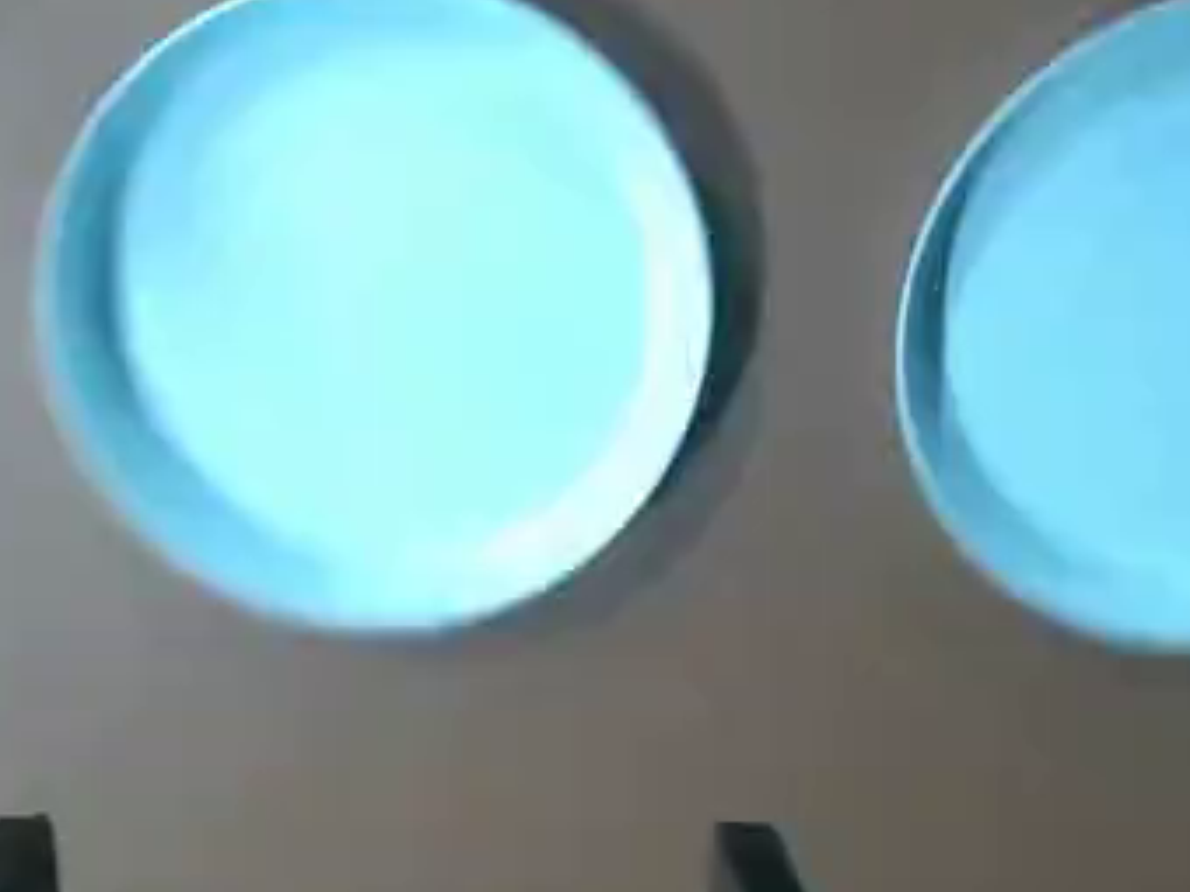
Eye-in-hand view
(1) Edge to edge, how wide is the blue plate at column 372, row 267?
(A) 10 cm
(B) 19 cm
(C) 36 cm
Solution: (B) 19 cm
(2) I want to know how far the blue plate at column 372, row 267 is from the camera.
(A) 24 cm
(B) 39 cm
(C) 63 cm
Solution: (B) 39 cm
